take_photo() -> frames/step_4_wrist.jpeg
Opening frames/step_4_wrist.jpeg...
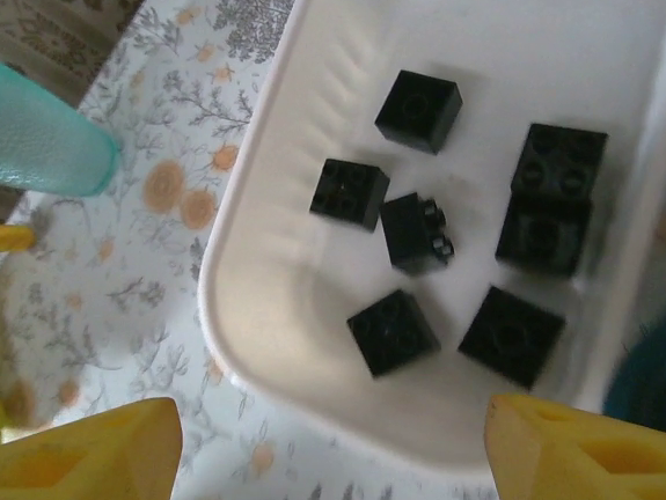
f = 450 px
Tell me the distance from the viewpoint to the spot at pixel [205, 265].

206 mm

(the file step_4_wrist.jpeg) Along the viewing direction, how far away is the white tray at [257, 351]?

210 mm

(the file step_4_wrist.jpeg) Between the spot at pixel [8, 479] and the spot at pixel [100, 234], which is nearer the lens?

The spot at pixel [8, 479]

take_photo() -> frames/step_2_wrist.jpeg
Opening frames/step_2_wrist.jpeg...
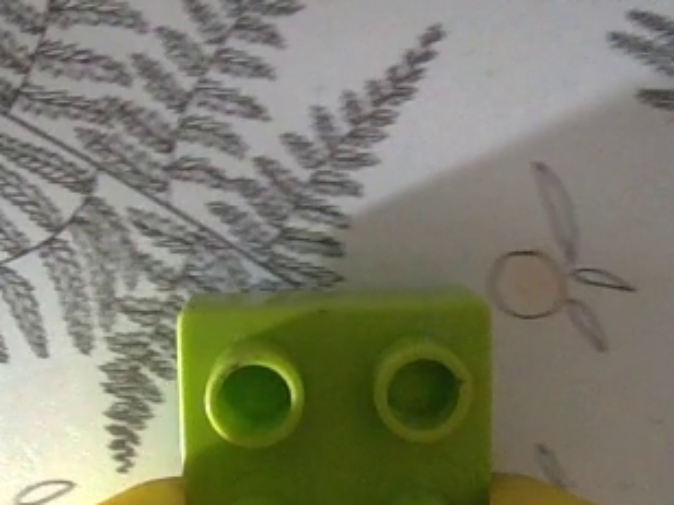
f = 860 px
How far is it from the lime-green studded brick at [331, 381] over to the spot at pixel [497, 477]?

22 mm

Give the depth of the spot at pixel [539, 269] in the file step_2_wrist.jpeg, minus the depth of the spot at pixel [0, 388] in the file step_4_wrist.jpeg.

-255 mm

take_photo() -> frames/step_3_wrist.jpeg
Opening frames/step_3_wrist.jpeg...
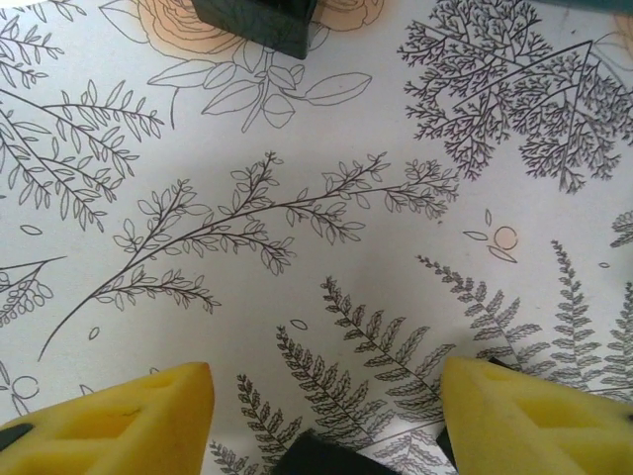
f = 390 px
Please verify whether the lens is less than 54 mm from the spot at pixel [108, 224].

No

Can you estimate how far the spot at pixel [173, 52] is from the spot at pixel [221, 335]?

83 mm

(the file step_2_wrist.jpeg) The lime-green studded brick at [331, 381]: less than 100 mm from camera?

Yes

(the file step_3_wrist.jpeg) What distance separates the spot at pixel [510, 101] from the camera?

118 mm

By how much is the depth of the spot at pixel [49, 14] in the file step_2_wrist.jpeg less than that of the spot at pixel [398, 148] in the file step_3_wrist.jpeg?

21 mm

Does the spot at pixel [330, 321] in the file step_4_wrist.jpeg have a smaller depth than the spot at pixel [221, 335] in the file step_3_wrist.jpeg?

No

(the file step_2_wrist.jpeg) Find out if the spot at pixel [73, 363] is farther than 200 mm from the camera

No

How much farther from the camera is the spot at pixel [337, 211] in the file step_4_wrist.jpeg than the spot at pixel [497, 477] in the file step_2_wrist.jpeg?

142 mm

